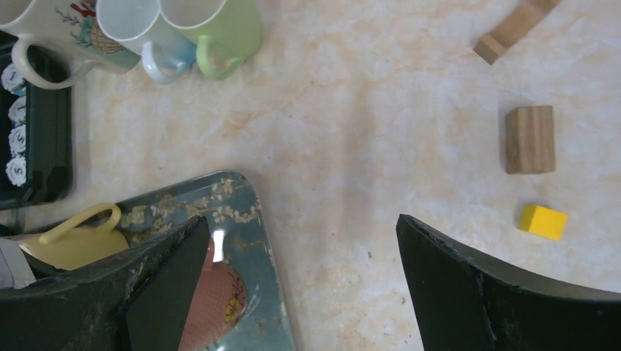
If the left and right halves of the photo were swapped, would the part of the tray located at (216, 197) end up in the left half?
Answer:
no
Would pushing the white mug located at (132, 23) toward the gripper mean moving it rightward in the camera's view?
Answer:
yes
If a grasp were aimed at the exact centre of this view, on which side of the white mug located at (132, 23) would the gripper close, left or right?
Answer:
right
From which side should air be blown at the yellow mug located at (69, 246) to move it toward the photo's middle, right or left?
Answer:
left
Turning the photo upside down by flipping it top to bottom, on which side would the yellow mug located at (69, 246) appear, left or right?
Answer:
left
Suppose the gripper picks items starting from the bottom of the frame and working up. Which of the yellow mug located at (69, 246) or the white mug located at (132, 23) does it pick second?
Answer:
the white mug
